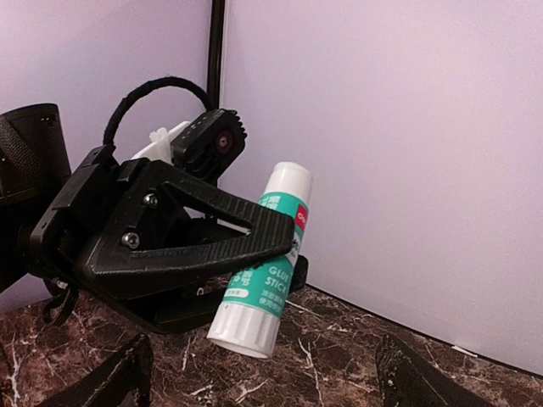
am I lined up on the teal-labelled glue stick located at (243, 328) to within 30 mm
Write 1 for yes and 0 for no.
1
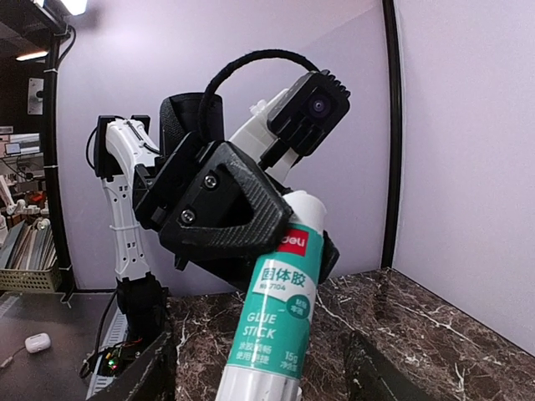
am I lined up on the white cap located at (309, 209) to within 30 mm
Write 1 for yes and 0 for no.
0
